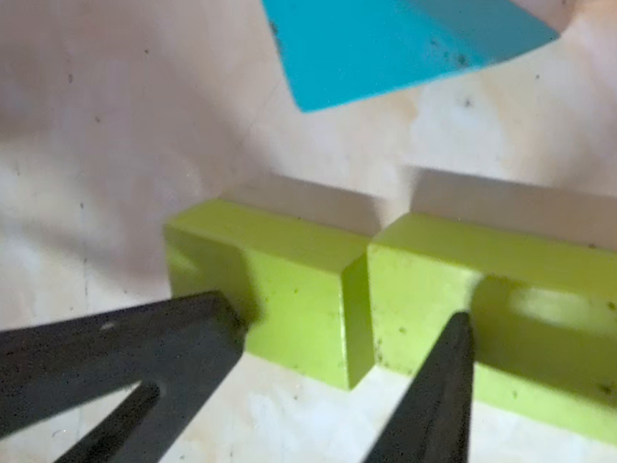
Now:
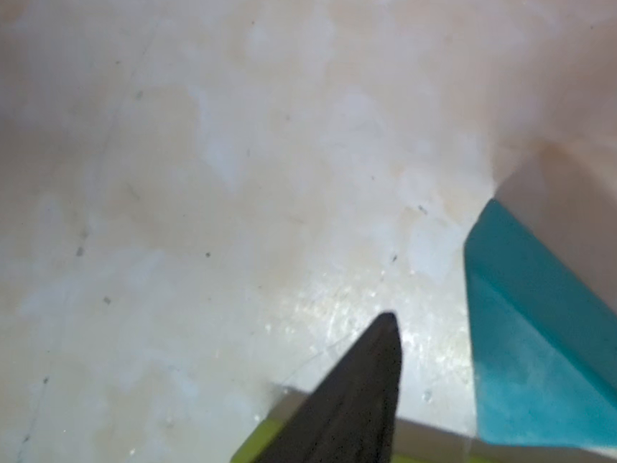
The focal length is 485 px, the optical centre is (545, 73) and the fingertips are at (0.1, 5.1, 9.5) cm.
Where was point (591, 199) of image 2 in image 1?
out of view
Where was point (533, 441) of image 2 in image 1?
[353, 96]
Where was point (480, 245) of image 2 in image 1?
out of view
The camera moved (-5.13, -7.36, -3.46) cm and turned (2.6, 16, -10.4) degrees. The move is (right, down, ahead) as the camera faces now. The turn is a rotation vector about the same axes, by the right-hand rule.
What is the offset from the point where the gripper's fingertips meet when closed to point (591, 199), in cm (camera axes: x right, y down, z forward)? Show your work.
In image 1: out of view, so can't triangulate
Depth by eye ≈ 12.7 cm
Right of the camera ≈ 1.2 cm
Down from the camera ≈ 3.1 cm
Offset = (right, down, depth) − fingertips = (1.2, 3.1, 12.7) − (0.1, 5.1, 9.5) = (1.1, -2.0, 3.2) cm
Would closing now pinch that exact spot? no
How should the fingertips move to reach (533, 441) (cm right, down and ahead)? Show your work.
In image 1: (353, 96)
Lens distortion: small
With the camera's turn undone = (353, 96) rotated by (-2.6, -16, 10.4) degrees = (168, 69)
Shift in y = 69 − 441 = -372 px
Pixels from centre = 69 − 73 = -4 px
Depth = (focal length × move down − pixels from centre × move ahead) ÷ shift = (485 × (-7.36) − (-4) × (-3.46)) ÷ (-372) = (-3569.6 − 13.84) ÷ (-372) = -3583.44 ÷ (-372) = 9.6 cm
Right of the camera ≈ -0.3 cm
Down from the camera ≈ 6.8 cm
Offset = (right, down, depth) − fingertips = (-0.3, 6.8, 9.6) − (0.1, 5.1, 9.5) = (-0.4, 1.7, 0.1) cm
Would closing now pinch that exact spot? maybe
